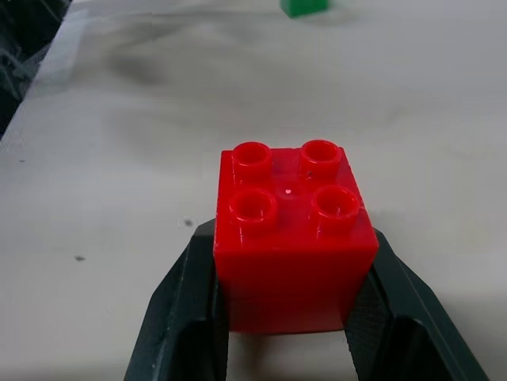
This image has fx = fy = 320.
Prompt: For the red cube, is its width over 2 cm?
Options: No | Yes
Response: Yes

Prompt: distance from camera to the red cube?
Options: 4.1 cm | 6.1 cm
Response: 6.1 cm

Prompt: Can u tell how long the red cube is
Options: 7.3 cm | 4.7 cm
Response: 4.7 cm

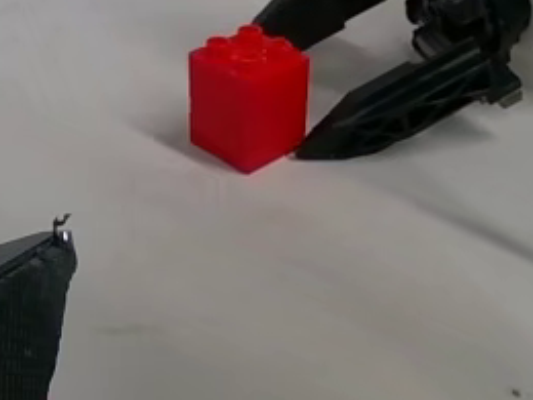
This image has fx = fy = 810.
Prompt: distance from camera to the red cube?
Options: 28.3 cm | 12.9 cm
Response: 28.3 cm

